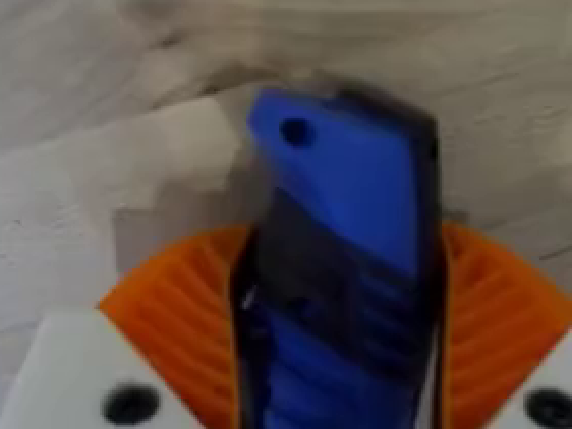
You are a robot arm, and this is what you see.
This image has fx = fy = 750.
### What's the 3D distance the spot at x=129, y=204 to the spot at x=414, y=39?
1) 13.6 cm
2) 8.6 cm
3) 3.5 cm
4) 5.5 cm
2)

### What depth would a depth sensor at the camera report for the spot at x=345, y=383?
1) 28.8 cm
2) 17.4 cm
2)

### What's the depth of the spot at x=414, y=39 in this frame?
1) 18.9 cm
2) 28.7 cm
1)

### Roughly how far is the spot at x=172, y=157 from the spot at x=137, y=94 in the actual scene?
1.9 cm

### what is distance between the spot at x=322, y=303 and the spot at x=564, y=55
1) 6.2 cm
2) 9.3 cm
2)

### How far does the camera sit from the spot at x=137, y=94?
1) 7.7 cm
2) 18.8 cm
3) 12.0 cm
2)

